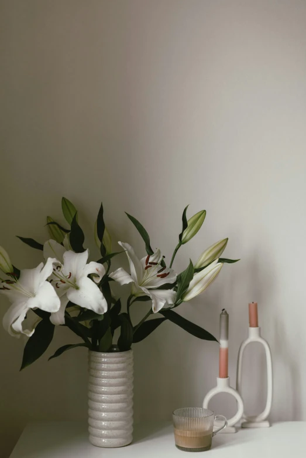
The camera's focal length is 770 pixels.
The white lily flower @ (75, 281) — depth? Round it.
1.6 m

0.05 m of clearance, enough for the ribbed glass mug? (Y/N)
N

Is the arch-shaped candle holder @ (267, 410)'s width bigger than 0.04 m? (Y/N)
Y

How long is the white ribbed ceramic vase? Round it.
0.2 m

